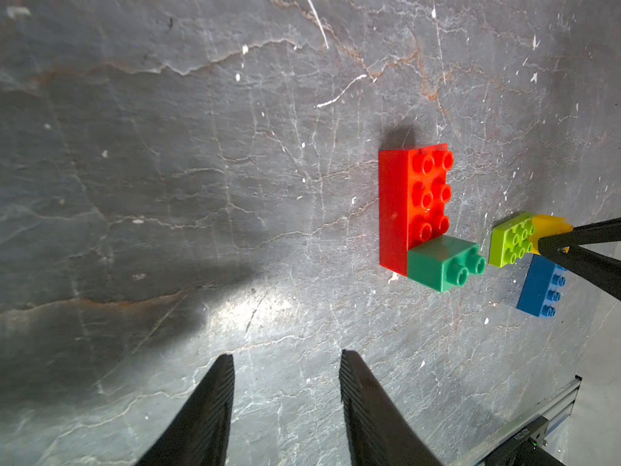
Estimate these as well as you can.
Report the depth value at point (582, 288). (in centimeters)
45.8 centimeters or so.
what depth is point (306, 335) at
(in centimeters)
Estimated at 14.1 centimeters.
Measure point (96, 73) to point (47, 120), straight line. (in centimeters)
Roughly 1.9 centimeters in a straight line.
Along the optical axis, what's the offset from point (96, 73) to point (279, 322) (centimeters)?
Estimated 5.8 centimeters.
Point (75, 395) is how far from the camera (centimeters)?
I'd say 8.5 centimeters.
